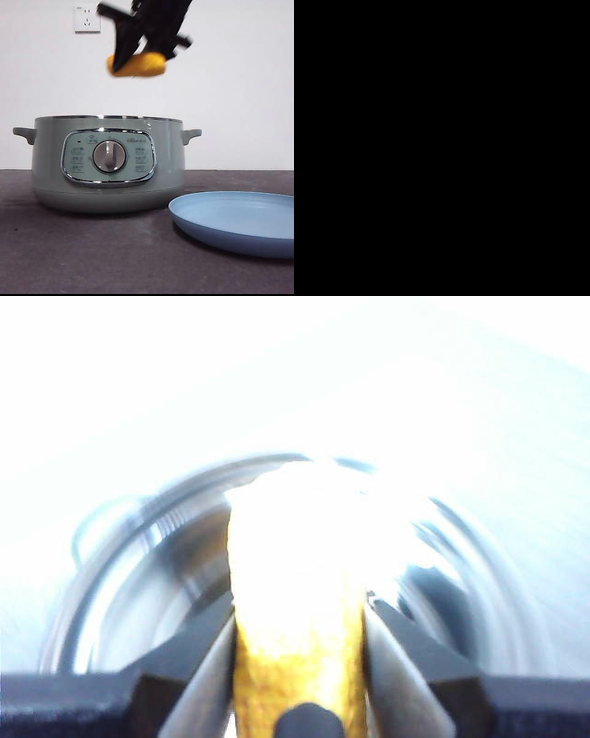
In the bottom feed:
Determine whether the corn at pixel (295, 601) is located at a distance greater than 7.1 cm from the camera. yes
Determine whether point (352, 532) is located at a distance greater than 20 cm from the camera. no
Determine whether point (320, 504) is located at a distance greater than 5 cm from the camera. yes
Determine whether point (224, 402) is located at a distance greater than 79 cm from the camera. no
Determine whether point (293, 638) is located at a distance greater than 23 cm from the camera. no
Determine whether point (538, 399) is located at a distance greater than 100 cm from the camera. no
